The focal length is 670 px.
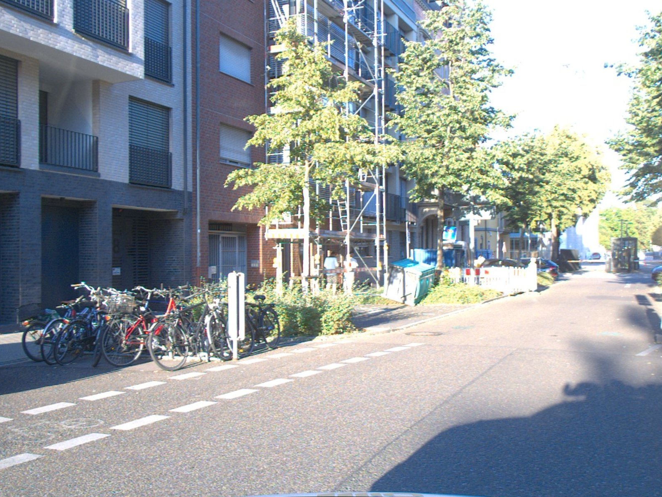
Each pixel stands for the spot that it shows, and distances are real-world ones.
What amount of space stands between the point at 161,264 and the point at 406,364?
12.2 meters

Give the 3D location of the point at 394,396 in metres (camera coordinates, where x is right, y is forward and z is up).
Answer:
(0.71, 7.36, -1.55)

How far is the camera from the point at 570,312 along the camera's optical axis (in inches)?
736

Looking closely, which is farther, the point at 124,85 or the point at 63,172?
the point at 124,85

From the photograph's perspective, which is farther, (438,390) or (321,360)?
(321,360)

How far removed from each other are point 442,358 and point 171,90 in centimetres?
1259

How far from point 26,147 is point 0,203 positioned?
4.30ft

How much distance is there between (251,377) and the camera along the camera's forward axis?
8873mm

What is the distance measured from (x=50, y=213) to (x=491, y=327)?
10618mm

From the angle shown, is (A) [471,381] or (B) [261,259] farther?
(B) [261,259]

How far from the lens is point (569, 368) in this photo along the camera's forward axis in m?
8.92

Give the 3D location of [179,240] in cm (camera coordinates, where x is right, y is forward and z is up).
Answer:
(-447, 1974, 23)

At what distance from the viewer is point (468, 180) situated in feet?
77.9

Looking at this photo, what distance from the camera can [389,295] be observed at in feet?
73.8

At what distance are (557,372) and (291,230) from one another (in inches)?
583

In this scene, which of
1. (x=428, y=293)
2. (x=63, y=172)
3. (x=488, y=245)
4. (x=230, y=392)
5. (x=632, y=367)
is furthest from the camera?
(x=488, y=245)

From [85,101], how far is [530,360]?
41.3 feet

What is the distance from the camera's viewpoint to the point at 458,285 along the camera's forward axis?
2475 cm

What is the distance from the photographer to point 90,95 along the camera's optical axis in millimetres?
16784

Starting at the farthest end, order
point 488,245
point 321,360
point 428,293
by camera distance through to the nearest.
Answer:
point 488,245 > point 428,293 > point 321,360

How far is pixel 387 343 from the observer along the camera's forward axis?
12.2 m

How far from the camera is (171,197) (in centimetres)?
1903

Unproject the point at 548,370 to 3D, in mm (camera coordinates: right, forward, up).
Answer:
(2923, 8954, -1562)
